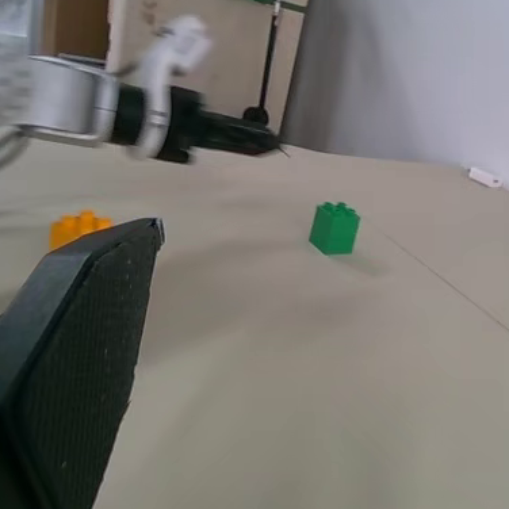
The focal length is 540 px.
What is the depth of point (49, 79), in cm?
33.7
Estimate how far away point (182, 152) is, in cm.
40.7
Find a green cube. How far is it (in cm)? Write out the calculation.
Position in the image: (335, 225)
Opposite edges: (328, 255), (340, 203)
Size in pixels = √((340 − 328)² + (255 − 203)²) = 53 px
Physical size ≈ 4.8 cm
Distance from the camera = focal length × physical size / size in pixels = 540 × 4.8 / 53 = 48.9 cm
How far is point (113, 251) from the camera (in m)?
0.08
